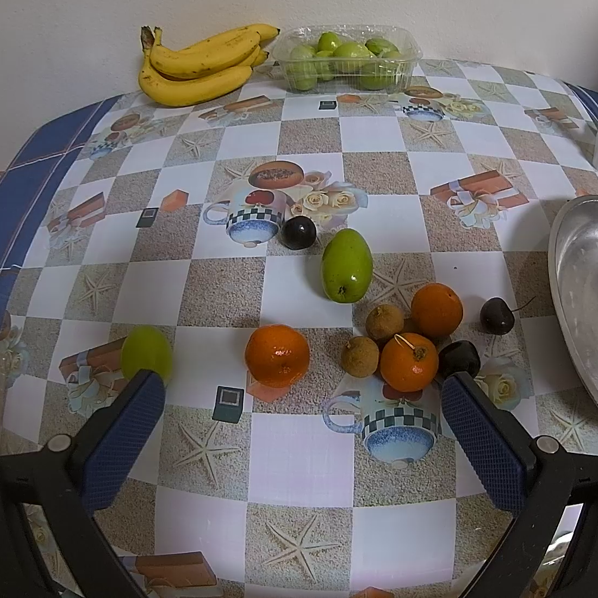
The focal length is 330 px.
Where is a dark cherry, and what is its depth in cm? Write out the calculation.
Pixel: (298, 233)
Opposite edges: (280, 237), (315, 228)
Size in pixels = √((315 − 280)² + (237 − 228)²) = 36 px
True size ≈ 2.9 cm
Depth = focal length × true size / size in pixels = 330 × 2.9 / 36 = 26.6 cm
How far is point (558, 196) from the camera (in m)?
0.270
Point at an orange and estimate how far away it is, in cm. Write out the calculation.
Pixel: (277, 351)
Opposite edges: (244, 352), (308, 359)
Size in pixels = √((308 − 244)² + (359 − 352)²) = 64 px
True size ≈ 3.9 cm
Depth = focal length × true size / size in pixels = 330 × 3.9 / 64 = 20.1 cm
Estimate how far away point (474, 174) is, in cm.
29.4
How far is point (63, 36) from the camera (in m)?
0.378
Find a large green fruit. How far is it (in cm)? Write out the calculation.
Pixel: (347, 260)
Opposite edges: (347, 228), (347, 303)
Size in pixels = 303 − 228 = 75 px
True size ≈ 5.5 cm
Depth = focal length × true size / size in pixels = 330 × 5.5 / 75 = 24.2 cm
